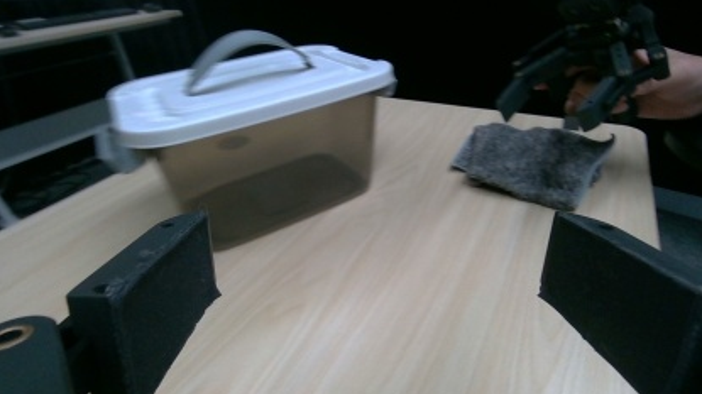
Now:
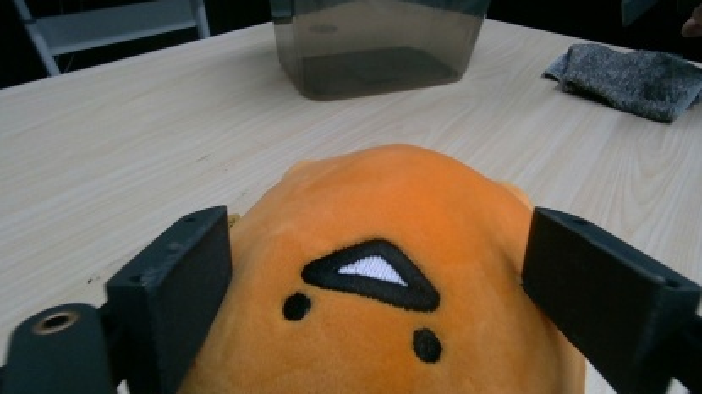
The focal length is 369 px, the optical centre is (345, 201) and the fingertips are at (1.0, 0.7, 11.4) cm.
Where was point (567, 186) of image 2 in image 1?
[474, 329]
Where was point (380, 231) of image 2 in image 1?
out of view
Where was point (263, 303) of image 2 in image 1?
out of view
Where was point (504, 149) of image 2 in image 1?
[409, 285]
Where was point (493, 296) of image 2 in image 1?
out of view
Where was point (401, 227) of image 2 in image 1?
out of view
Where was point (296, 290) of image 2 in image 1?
out of view
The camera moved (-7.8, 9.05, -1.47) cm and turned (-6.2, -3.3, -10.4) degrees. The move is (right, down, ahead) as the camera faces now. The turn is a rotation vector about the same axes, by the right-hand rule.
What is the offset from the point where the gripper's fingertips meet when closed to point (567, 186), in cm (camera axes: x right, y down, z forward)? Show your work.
In image 1: (474, 329)
Lens distortion: small
Corrected for the turn = (474, 329) rotated by (6.2, 3.3, 10.4) degrees = (472, 310)
Shift in y = 310 - 186 = 124 px
Pixels from centre = 310 - 201 = 109 px
Depth = (focal length * move down - pixels from centre * move ahead) / shift = (369 * 9.05 - 109 * (-1.47)) / 124 = (3339.45 - (-160.23)) / 124 = 3499.68 / 124 = 28.2 cm
Right of the camera: about 17.2 cm
Down from the camera: about -1.1 cm
From the fingertips = (right, down, depth) - fingertips = (17.2, -1.1, 28.2) - (1.0, 0.7, 11.4) = (16.2, -1.8, 16.8) cm
Between the fingers? no
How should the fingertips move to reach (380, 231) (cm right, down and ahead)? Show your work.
In image 1: out of view, so can't triangulate
Depth by eye: about 8.9 cm
Right of the camera = (x - centre x) * depth / focal length = (380 - 345) * 8.9 / 369 = 0.8 cm
Down from the camera = (y - centre y) * depth / focal length = (231 - 201) * 8.9 / 369 = 0.7 cm
From the fingertips = (right, down, depth) - fingertips = (0.8, 0.7, 8.9) - (1.0, 0.7, 11.4) = (-0.2, 0.0, -2.5) cm
Between the fingers? yes
